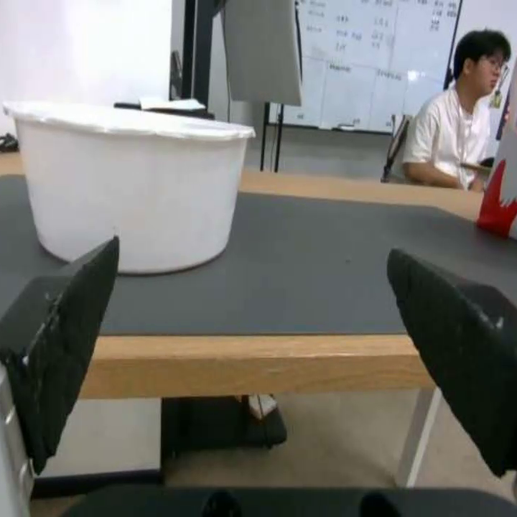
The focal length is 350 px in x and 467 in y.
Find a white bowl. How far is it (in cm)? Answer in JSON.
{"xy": [131, 189], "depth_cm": 26.1}
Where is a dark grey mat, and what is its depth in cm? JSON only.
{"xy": [312, 258], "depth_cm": 38.1}
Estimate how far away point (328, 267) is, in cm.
36.7
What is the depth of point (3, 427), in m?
0.066
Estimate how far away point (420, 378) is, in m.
0.264
